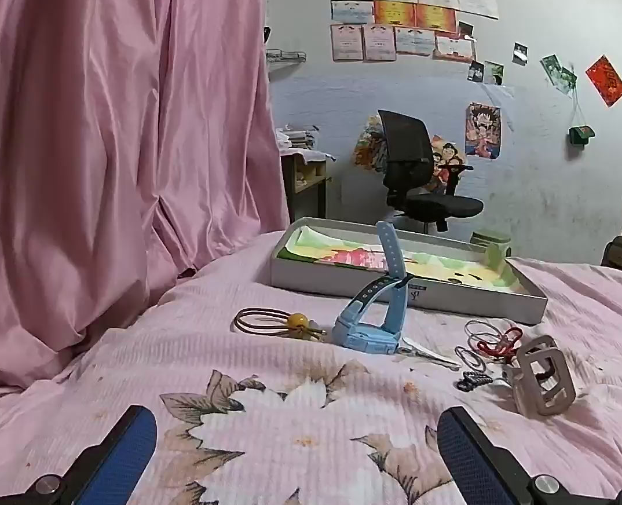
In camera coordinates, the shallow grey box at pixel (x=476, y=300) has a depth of 37.6 centimetres.
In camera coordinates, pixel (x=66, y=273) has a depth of 42.5 centimetres.
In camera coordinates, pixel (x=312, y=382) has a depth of 21.3 centimetres.
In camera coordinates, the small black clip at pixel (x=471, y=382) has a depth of 25.1 centimetres.
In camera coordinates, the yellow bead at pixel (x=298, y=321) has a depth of 28.5 centimetres.
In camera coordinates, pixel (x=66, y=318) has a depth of 40.1 centimetres.
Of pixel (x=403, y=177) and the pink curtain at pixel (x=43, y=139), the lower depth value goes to the pink curtain at pixel (x=43, y=139).
